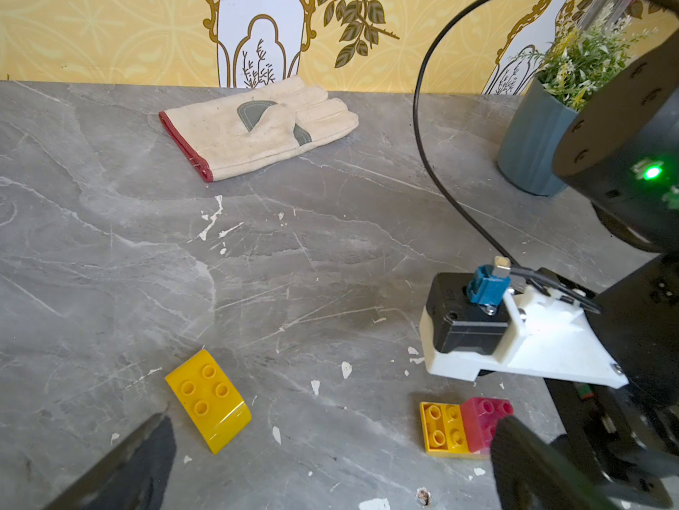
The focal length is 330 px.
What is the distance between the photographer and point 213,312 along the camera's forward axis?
0.924ft

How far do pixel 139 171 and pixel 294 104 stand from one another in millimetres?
230

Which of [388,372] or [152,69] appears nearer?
[388,372]

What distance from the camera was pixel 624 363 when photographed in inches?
6.59

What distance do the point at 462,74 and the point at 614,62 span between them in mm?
307

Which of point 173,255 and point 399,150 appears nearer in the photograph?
point 173,255

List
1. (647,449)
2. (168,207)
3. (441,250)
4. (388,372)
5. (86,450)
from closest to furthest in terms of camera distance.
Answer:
(647,449), (86,450), (388,372), (168,207), (441,250)

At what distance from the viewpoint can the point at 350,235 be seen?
0.37 metres

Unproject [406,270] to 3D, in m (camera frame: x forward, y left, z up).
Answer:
(0.360, -0.072, -0.015)

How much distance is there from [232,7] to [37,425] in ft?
1.57

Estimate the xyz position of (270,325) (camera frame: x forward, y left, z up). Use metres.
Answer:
(0.287, 0.061, -0.057)

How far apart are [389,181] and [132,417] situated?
36.3 centimetres

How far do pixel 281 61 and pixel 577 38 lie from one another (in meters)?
0.40

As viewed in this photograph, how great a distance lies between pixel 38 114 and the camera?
1.188 feet

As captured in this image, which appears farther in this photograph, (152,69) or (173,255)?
(152,69)

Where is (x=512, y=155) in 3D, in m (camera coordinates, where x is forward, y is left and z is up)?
(0.488, -0.252, 0.136)

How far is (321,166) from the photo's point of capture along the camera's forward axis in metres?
0.43

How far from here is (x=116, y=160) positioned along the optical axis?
1.157 ft

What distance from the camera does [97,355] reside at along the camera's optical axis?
0.791 feet

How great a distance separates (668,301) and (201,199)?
365 millimetres

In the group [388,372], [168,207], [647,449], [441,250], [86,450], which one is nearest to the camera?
[647,449]

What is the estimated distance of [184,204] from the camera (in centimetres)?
34.0

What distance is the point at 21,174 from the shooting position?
0.31 meters
